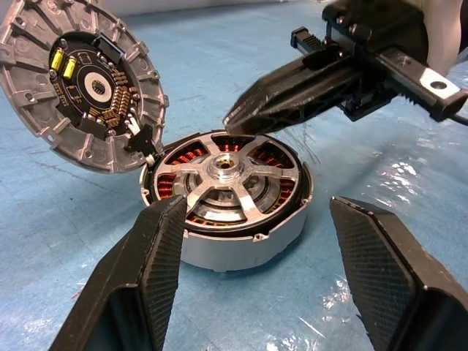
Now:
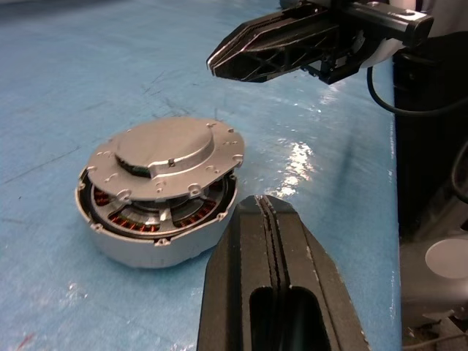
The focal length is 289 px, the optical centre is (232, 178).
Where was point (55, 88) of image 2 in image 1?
[160, 80]
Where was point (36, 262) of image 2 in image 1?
[107, 225]
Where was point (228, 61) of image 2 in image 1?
moved
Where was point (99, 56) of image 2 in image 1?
[202, 57]
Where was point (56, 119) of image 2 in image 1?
hidden
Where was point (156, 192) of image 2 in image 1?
moved
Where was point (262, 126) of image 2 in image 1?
[355, 135]
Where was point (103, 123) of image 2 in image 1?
[193, 113]
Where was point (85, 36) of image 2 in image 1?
[194, 41]
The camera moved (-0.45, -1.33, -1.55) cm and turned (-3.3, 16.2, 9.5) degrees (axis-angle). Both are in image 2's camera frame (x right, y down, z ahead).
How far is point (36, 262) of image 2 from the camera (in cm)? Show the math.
Match in image 1: (107, 225)
Lens distortion: small
With the camera's turn undone = (107, 225) rotated by (3.3, -16.2, -9.5) degrees = (6, 246)
Parallax in x = 6 - 36 = -30 px
Pixels from centre = 6 - 232 = -226 px
Depth = (focal length * move right - pixels from centre * move ahead) / parallax = (289 * (-0.45) - (-226) * (-1.55)) / (-30) = (-130.05 - 350.3) / (-30) = -480.35 / (-30) = 16.0 cm
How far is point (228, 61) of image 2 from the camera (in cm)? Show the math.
Match in image 1: it moved, so can't triangulate
Estimated depth ~ 14.7 cm
